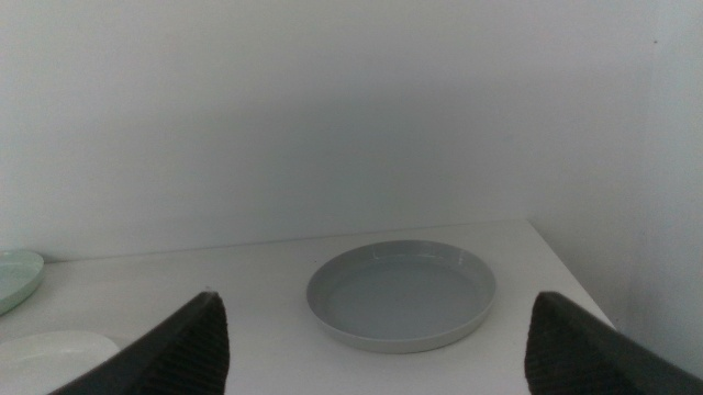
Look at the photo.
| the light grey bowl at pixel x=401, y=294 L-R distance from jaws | right by 4.5 centimeters |
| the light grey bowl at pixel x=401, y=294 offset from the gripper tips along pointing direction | 34.2 centimeters |
